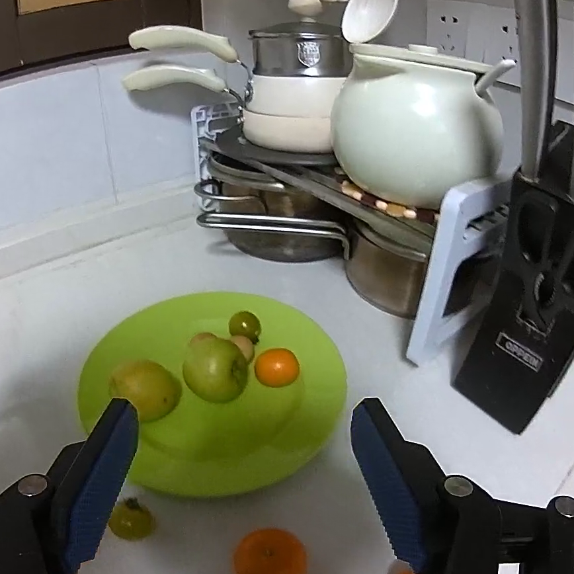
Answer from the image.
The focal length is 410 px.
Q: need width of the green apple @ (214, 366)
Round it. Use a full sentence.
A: The real width of the green apple @ (214, 366) is roughly 5 centimeters.
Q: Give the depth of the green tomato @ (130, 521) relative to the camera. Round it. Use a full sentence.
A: Looking through the camera, the green tomato @ (130, 521) is about 22 centimeters away.
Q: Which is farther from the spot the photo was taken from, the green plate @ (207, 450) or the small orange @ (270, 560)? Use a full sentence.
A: Looking at the green plate @ (207, 450) and the small orange @ (270, 560), the one further back is the green plate.
